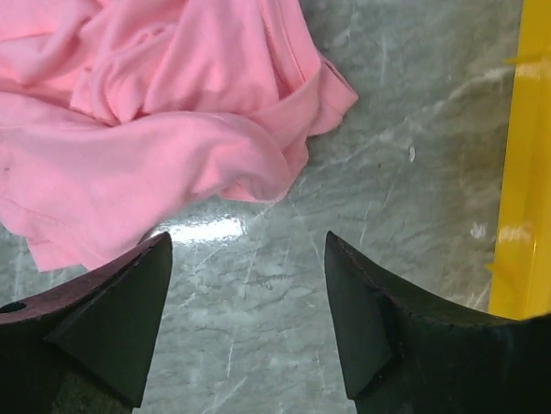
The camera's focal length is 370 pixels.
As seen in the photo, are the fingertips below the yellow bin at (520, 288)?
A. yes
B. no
B.
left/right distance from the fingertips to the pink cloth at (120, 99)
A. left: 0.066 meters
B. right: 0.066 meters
A.
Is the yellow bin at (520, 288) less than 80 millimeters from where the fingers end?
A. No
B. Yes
A.
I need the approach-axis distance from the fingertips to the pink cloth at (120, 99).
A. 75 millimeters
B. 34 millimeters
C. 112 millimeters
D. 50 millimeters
A.
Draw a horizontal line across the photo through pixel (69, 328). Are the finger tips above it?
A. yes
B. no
A.
